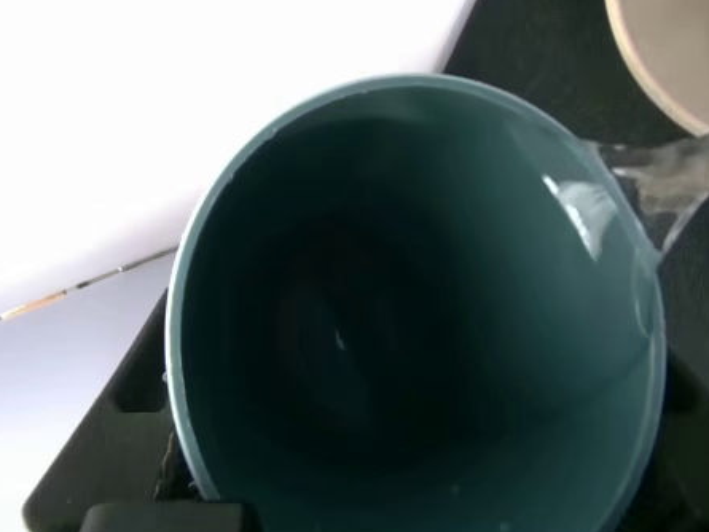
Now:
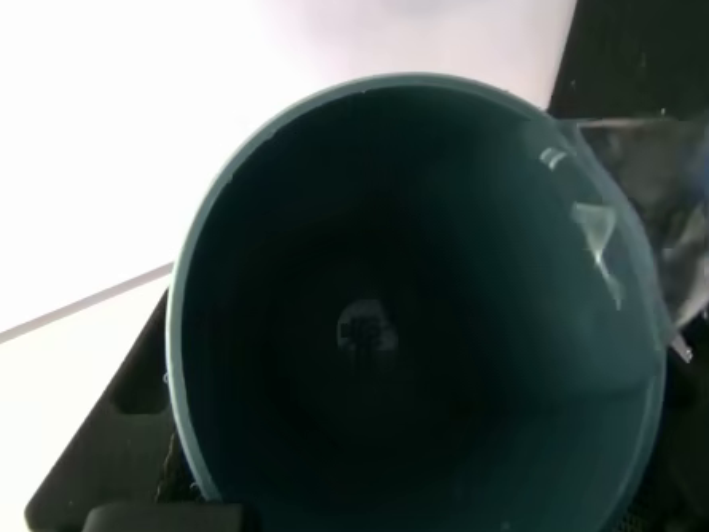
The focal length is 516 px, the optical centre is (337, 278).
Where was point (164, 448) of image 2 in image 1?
on the gripper
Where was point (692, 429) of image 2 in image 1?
on the gripper
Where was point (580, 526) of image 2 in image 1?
on the gripper
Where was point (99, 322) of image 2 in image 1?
out of view
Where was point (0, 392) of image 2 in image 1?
out of view
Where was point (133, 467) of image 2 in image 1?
on the gripper
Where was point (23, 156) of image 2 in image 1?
out of view
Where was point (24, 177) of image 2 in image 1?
out of view
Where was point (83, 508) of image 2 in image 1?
on the gripper
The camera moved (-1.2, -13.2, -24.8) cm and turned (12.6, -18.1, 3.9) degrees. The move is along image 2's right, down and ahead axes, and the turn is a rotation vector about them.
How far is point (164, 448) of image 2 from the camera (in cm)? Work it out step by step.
Match in image 1: it moves with the camera, so can't triangulate
Estimated depth ≈ 7.5 cm
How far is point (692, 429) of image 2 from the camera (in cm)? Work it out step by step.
Match in image 1: it moves with the camera, so can't triangulate
Estimated depth ≈ 7.7 cm
